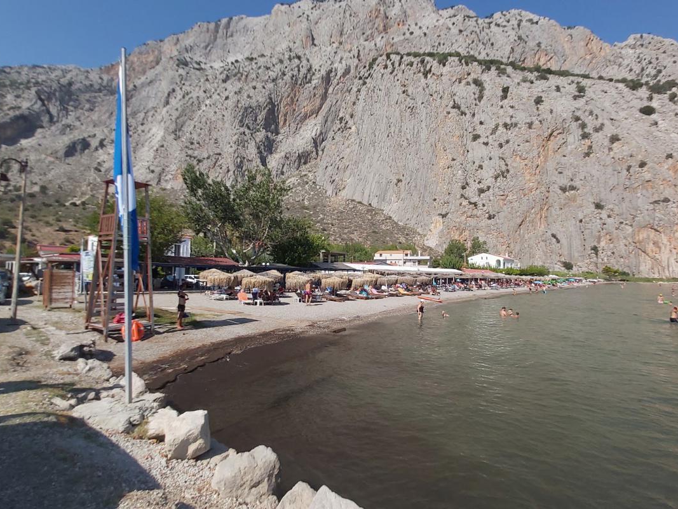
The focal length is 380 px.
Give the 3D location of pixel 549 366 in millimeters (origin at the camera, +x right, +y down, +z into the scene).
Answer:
(7126, 3791, 12861)

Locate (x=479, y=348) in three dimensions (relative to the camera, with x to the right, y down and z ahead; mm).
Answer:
(5644, 3810, 15219)

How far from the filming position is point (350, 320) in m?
20.5

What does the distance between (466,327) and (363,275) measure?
14505 millimetres

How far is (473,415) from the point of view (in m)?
8.19

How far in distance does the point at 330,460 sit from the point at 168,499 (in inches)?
107

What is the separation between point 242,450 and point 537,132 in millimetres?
88013

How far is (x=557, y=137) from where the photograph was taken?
7803cm

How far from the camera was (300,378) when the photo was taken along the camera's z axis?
1007 centimetres

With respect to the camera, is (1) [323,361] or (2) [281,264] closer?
(1) [323,361]

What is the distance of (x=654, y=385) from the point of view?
11.2 metres

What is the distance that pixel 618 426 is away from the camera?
8070mm

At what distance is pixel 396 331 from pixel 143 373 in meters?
11.8

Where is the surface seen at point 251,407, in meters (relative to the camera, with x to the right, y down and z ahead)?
(-1.85, 3.21, 7.85)

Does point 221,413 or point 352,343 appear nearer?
point 221,413

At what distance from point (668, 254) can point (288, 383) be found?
8971cm

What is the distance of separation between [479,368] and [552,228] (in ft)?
248

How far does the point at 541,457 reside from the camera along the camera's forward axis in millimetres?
6581

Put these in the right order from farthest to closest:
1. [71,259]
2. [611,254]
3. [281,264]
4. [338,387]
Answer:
1. [611,254]
2. [281,264]
3. [71,259]
4. [338,387]

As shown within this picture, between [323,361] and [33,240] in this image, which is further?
[33,240]

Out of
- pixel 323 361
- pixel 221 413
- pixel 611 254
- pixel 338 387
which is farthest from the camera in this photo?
pixel 611 254

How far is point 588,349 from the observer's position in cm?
1590

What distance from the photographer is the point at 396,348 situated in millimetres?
14411
